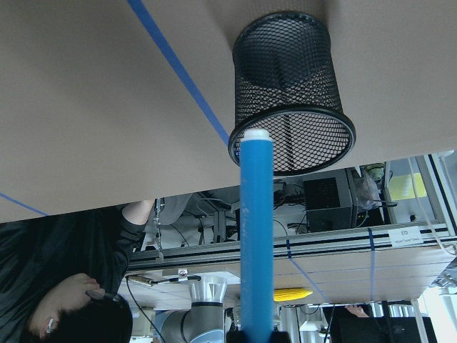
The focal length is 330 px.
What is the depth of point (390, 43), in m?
0.280
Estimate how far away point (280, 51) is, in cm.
25.0
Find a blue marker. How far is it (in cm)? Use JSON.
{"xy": [255, 236], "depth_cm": 13.9}
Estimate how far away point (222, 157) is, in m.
0.445
